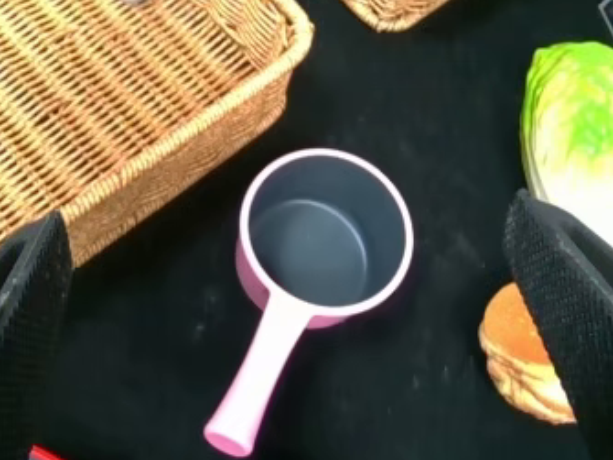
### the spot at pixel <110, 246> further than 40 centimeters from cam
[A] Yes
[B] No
[B] No

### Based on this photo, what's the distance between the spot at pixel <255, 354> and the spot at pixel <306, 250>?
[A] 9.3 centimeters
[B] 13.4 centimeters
[A] 9.3 centimeters

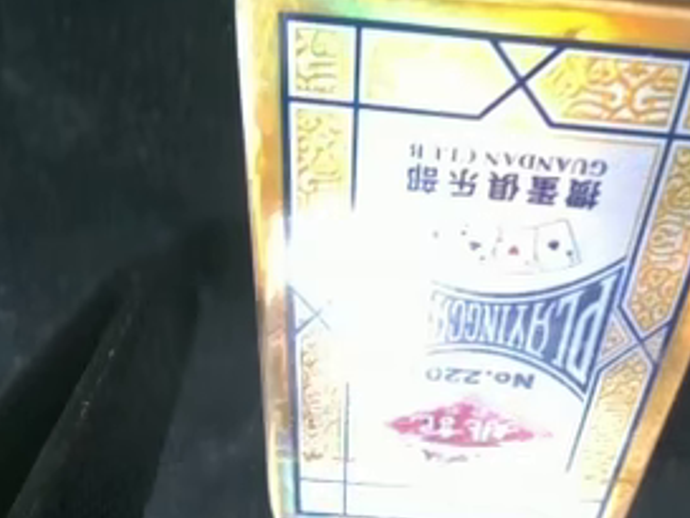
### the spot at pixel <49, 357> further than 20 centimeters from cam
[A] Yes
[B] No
[B] No

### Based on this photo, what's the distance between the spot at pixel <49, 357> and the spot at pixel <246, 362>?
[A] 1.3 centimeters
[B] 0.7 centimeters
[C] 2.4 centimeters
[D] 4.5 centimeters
[D] 4.5 centimeters

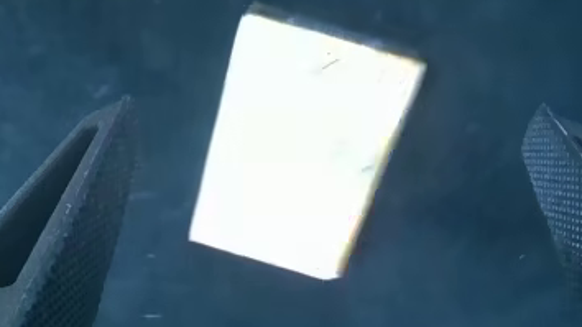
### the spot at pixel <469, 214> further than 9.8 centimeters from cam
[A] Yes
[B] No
[A] Yes

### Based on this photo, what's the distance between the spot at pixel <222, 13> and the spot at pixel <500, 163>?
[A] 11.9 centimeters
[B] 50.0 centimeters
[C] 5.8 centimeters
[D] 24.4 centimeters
[A] 11.9 centimeters

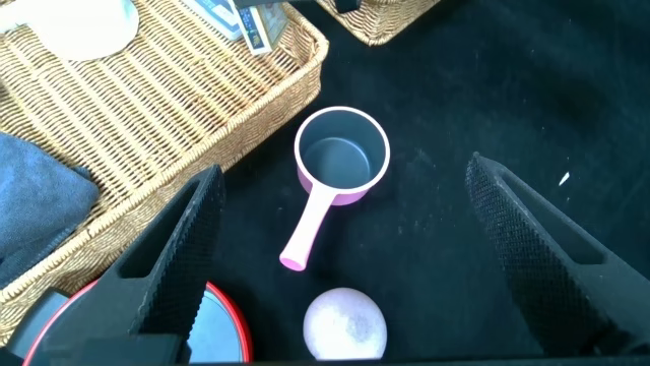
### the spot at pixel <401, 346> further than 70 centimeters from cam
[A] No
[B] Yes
[A] No

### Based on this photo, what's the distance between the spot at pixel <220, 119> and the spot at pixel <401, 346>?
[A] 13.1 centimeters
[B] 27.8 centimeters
[B] 27.8 centimeters

